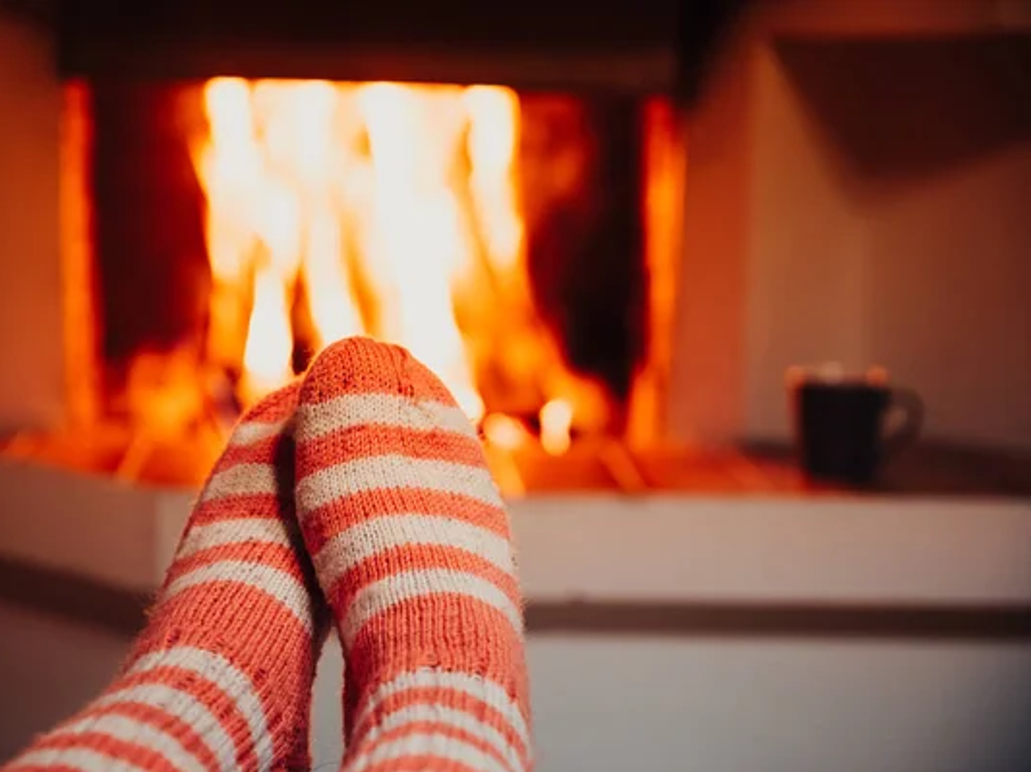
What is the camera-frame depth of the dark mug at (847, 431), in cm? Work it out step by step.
Opposite edges: (794, 419), (923, 419)
Actual size across the view ≈ 10.7 cm
Size in pixels = 923 - 794 = 129 px
Focal length ≈ 1250 px
Depth = focal length * actual size / size in pixels = 1250 * 10.7 / 129 = 103.7 cm
